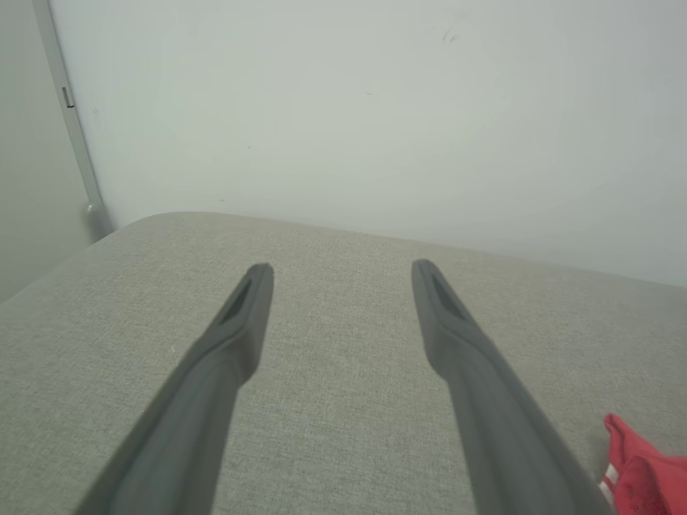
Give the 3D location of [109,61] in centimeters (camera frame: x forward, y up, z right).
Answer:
(60.2, 34.1, -40.9)

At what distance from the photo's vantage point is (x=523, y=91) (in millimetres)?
507

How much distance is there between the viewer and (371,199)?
64.1 centimetres

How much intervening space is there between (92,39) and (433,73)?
1.895 ft

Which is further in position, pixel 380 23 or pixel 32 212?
pixel 32 212

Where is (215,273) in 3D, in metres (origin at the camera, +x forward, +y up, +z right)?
(0.371, -0.016, -0.133)

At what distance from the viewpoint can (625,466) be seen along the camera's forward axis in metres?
0.186

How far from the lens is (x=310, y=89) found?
0.565 meters

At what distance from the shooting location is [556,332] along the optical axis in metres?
0.322

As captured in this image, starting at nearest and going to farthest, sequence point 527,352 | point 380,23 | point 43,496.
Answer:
point 43,496, point 527,352, point 380,23

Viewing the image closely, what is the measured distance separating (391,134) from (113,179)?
582mm

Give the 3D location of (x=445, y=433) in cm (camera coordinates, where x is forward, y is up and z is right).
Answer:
(23.4, -11.8, 6.8)

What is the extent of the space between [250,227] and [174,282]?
0.147 metres

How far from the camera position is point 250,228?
0.476 metres

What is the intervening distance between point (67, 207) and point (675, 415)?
3.078 ft

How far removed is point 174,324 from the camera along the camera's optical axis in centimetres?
30.6

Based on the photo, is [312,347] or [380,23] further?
[380,23]

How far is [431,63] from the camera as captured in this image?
20.18 inches

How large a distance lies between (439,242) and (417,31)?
351 mm

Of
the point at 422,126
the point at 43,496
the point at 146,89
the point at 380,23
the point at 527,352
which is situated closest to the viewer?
the point at 43,496

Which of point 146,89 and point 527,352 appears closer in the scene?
point 527,352

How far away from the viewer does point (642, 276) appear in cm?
61.8

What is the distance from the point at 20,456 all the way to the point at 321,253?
0.983 feet
